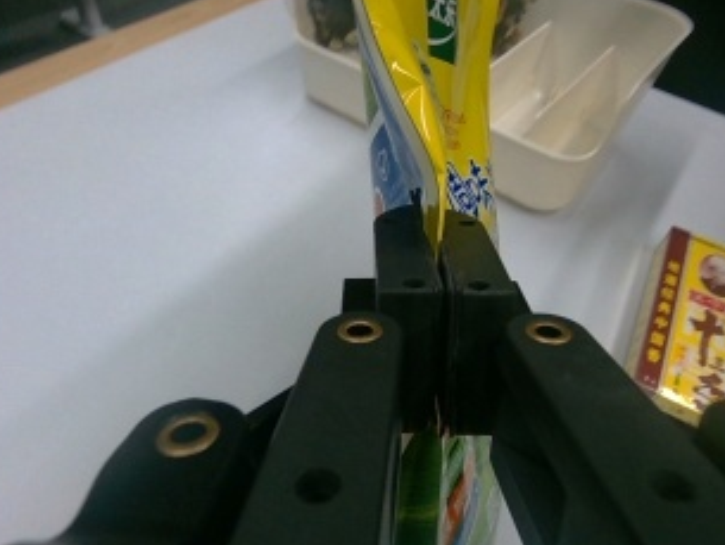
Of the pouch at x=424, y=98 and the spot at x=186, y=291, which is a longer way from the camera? spot at x=186, y=291
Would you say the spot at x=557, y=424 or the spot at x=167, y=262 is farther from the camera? spot at x=167, y=262
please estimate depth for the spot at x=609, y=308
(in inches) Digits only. 11.2
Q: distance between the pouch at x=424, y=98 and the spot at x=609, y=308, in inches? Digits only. 8.9
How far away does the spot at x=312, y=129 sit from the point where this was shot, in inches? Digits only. 14.7
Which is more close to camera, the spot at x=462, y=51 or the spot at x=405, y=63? spot at x=405, y=63
